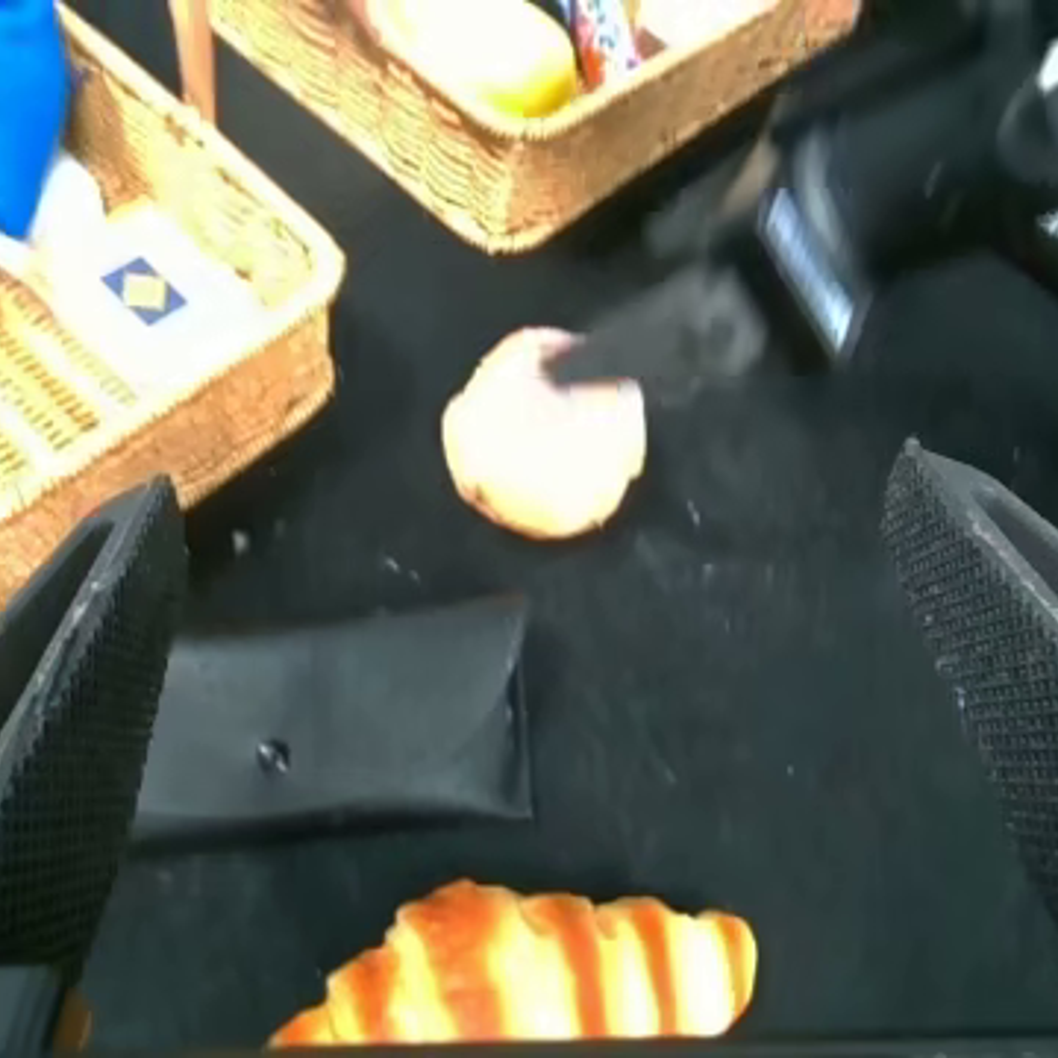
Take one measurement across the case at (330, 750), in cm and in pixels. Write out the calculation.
Actual size ≈ 6.0 cm
Edges: (322, 627), (335, 823)
Size in pixels = √((335 − 322)² + (823 − 627)²) = 196 px
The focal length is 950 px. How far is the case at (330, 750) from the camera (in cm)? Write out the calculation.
Depth = focal length × actual size / size in pixels = 950 × 6.0 / 196 = 29.1 cm
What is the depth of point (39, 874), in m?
0.081
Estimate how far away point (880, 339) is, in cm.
44.3
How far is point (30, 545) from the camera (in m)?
0.294
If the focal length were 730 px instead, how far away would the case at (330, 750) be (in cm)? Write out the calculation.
Depth = focal length × actual size / size in pixels = 730 × 6.0 / 196 = 22.3 cm
